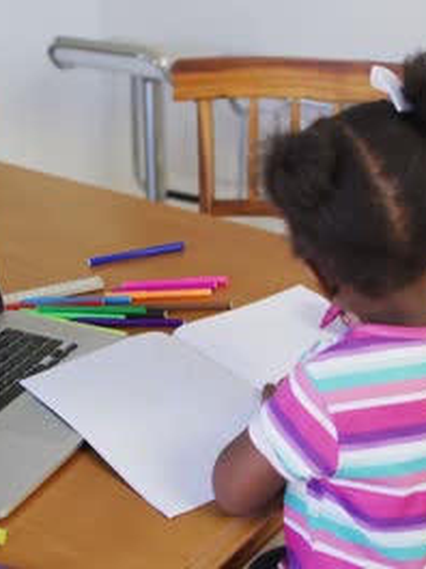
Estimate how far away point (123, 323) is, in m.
1.347
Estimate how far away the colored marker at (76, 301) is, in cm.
139.2
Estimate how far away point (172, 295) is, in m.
1.408
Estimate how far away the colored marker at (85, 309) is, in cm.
137.3
